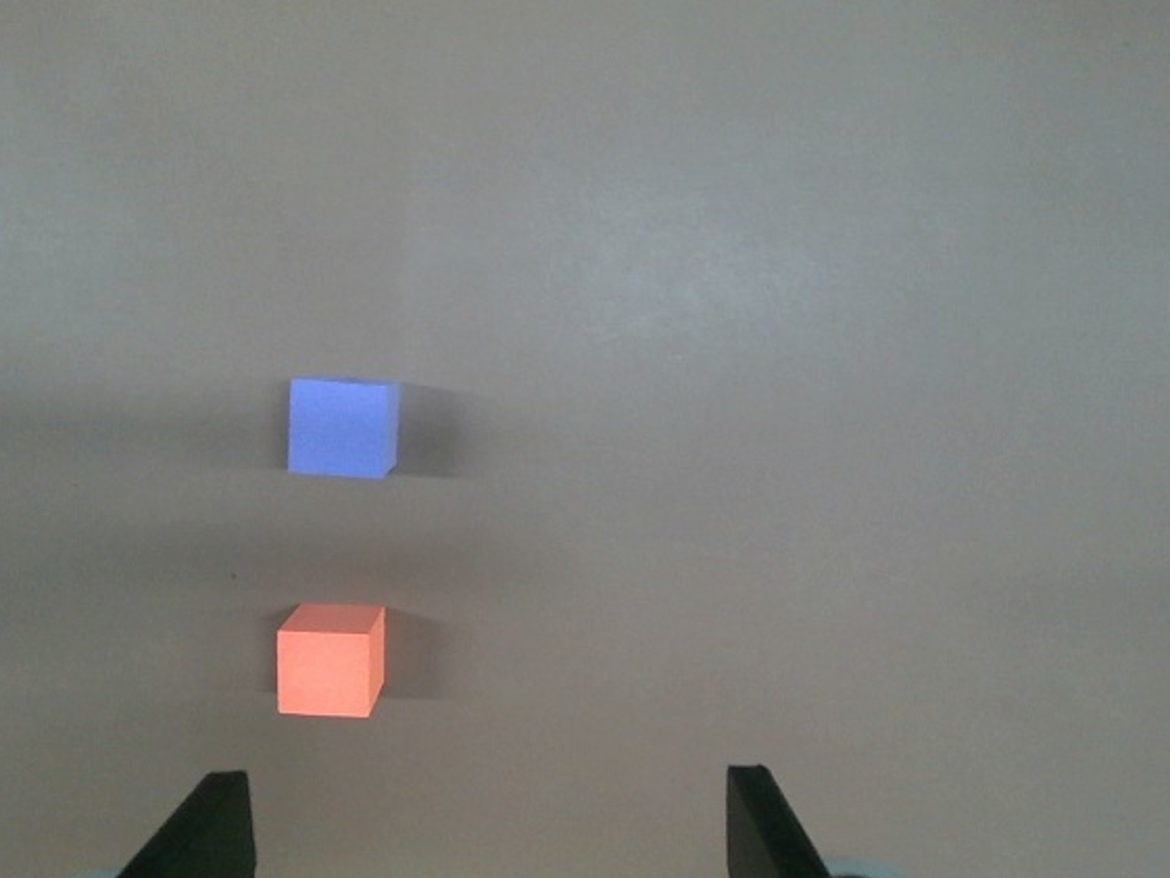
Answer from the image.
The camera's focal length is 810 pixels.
depth at the orange block: 53.9 centimeters
width of the orange block: 6.9 centimeters
